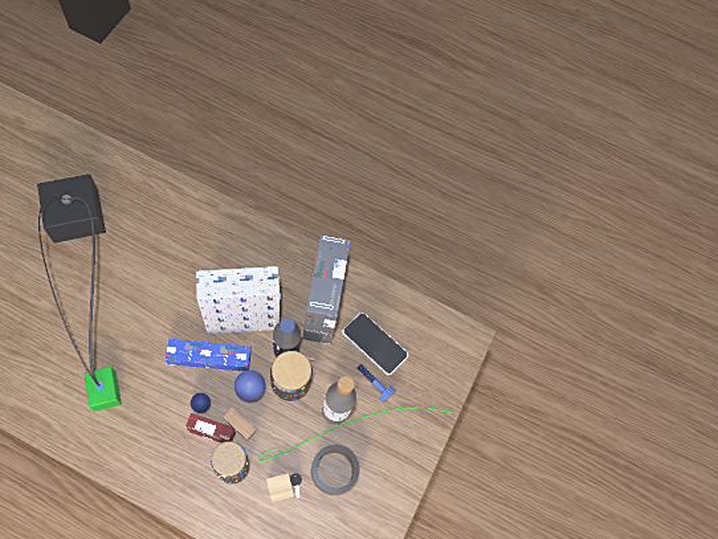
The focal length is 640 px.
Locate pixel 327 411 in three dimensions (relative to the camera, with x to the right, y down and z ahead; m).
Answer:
(-0.063, 0.287, 1.278)

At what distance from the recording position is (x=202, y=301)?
4.026 feet

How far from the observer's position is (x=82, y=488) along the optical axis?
1.822 metres

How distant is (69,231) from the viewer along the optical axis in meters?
1.424

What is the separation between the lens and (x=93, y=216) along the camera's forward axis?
140.9 centimetres

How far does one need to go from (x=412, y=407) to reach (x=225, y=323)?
0.443m

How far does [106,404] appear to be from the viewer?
4.204 ft

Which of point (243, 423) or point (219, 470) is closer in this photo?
point (219, 470)

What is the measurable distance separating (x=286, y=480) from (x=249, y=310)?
350 millimetres

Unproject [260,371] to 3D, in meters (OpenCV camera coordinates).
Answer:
(-0.216, 0.224, 1.384)

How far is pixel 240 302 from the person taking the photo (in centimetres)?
125.6

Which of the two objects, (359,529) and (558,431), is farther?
(558,431)

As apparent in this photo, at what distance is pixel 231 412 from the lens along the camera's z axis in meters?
1.321

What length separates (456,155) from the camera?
2472mm

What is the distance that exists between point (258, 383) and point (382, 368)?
278mm

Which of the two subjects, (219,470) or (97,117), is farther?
(97,117)

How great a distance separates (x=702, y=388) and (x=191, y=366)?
1.741 m
